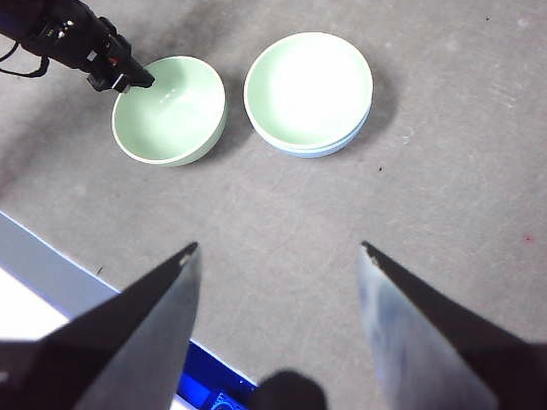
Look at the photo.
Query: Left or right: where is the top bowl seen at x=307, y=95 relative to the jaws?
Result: right
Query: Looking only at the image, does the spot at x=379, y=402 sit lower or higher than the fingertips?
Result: lower
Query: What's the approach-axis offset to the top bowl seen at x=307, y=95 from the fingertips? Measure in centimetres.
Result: 42.7
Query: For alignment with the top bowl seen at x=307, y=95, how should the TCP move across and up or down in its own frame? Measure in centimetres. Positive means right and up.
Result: (3.4, -4.8)
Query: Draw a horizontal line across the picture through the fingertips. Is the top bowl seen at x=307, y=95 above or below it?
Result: above
